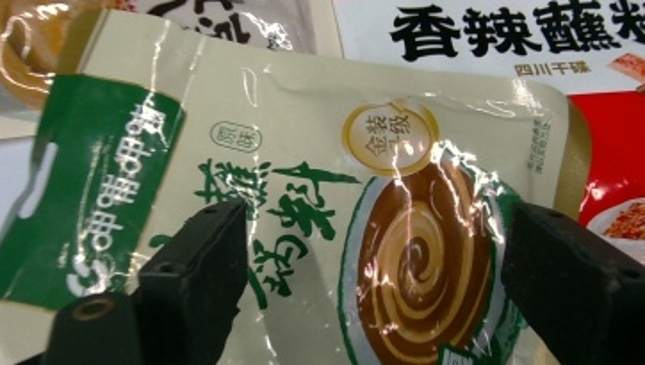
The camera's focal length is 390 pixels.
Q: Pixel (490, 32) vs pixel (608, 148): how much deeper into the scene is the first?
A: 0.025 m
Q: Which of the two, the red packet at (583, 34) or pixel (362, 264), is further from the camera?
A: the red packet at (583, 34)
Q: i need the depth for pixel (13, 219)
A: 0.123 m
Q: For this image, determine the depth of pixel (175, 38).
A: 0.142 m
